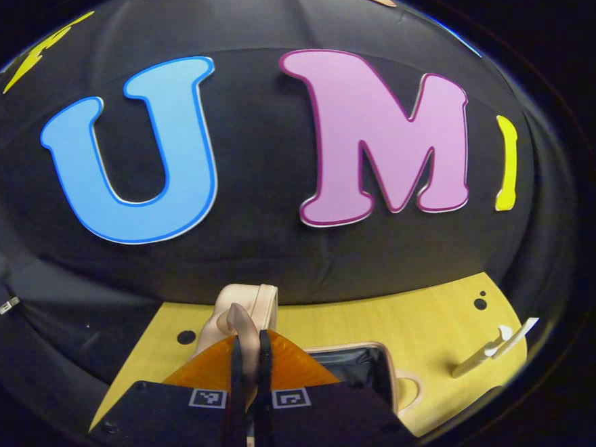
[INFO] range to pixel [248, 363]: 7.9 cm
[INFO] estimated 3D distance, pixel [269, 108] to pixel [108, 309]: 72.6 cm
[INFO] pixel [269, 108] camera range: 25.9 cm
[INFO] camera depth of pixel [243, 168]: 29.9 cm
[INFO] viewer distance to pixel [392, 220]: 37.9 cm
